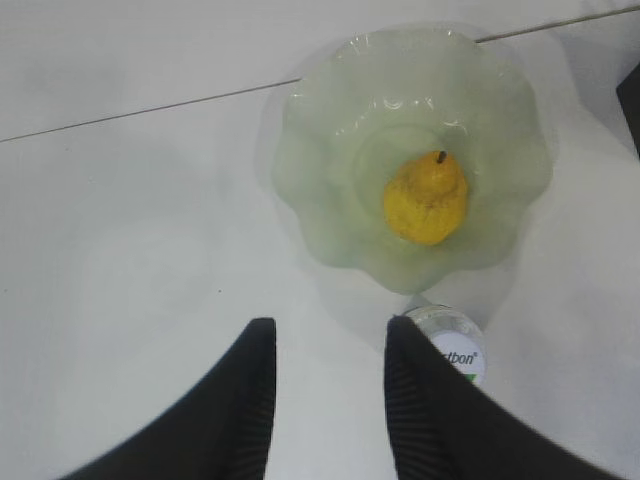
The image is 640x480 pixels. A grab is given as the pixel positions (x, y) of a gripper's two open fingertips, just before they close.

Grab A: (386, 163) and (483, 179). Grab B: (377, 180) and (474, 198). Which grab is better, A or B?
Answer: A

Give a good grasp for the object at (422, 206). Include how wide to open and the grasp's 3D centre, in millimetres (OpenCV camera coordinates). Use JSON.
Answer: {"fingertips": [[396, 167], [469, 193]], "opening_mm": 58, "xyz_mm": [86, -33, 378]}

